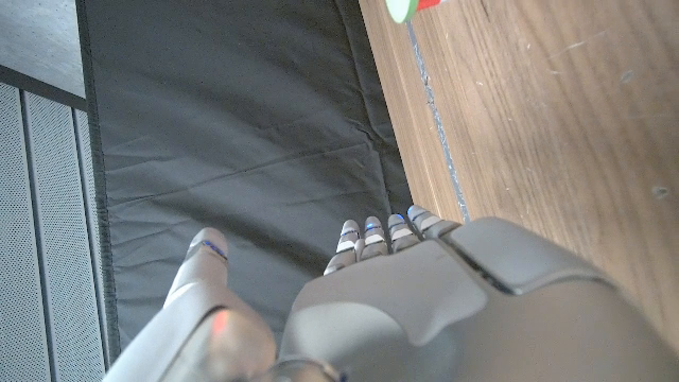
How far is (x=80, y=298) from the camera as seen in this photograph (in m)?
1.183

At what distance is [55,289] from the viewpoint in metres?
1.125

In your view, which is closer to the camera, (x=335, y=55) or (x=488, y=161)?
(x=488, y=161)

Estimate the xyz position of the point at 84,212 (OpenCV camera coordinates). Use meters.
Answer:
(-1.331, 0.076, 1.257)

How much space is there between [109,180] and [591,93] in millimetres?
956

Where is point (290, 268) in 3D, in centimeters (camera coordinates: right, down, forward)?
(-11.1, 16.6, 59.5)

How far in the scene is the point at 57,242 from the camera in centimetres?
115.9

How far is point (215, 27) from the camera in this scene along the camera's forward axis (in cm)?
67.6

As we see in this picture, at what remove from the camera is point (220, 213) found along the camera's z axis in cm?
62.9

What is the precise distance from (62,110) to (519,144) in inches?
82.89

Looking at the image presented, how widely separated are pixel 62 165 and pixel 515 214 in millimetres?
1985

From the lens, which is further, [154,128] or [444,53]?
[154,128]

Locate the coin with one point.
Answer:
(401, 9)

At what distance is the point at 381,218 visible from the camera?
1.893 feet

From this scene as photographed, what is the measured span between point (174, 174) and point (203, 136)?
0.414 ft

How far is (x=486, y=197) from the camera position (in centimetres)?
22.9

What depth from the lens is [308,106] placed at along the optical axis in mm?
619

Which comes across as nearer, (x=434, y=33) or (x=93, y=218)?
(x=434, y=33)
